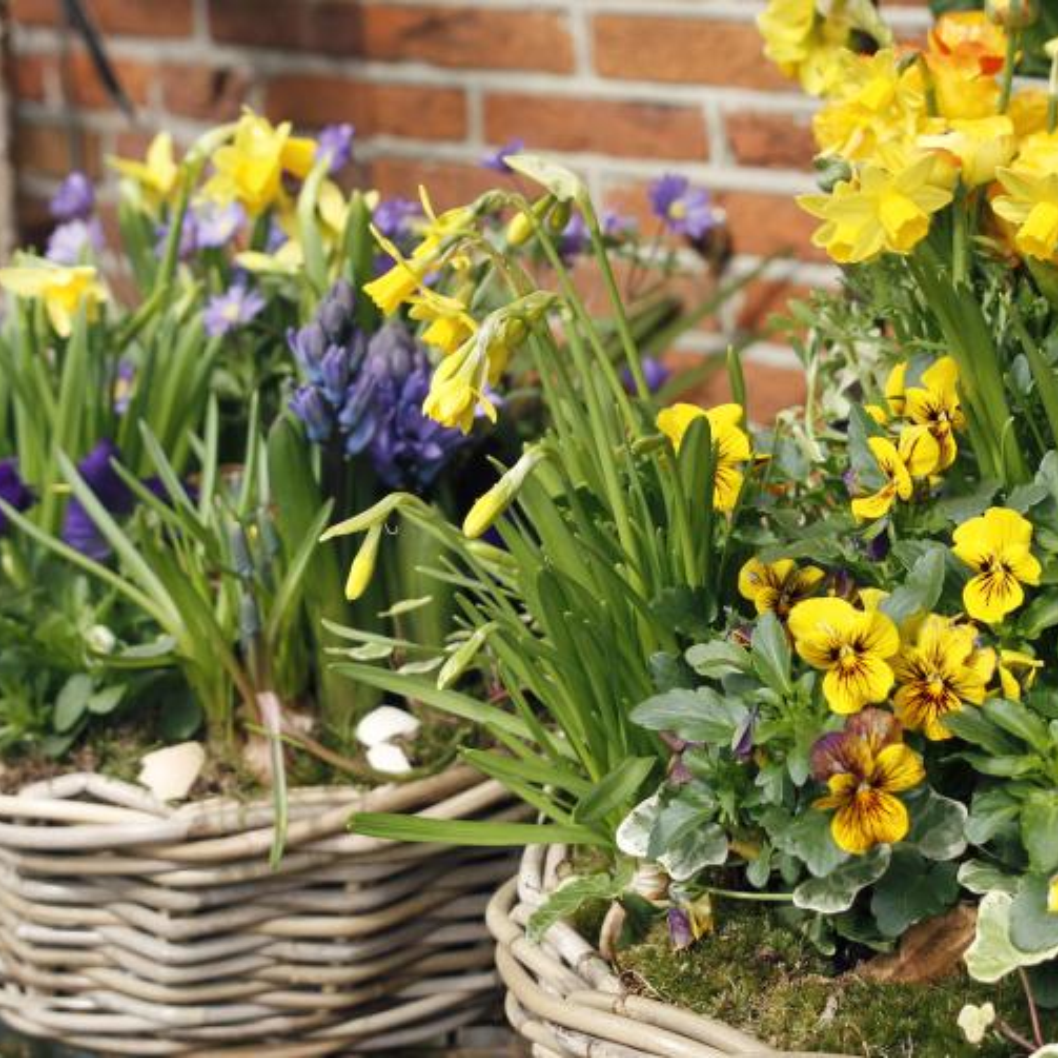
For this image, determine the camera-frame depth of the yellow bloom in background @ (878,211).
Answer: Looks like 1.38 m.
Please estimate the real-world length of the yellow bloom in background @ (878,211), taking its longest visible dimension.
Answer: Around 0.06 m, longest side.
